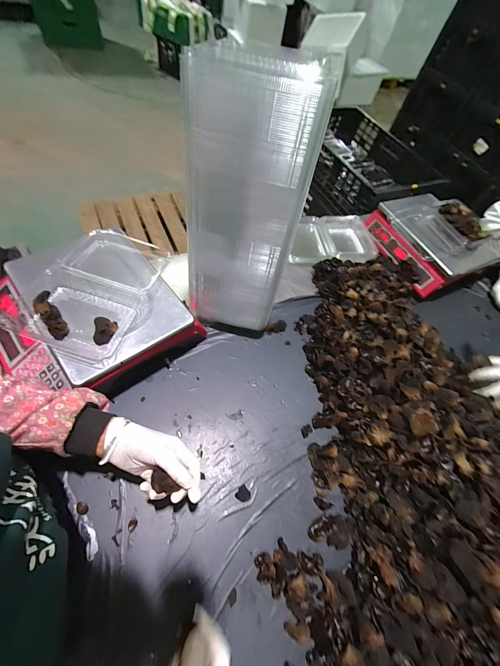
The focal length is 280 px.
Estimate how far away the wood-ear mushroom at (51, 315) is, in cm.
46.2
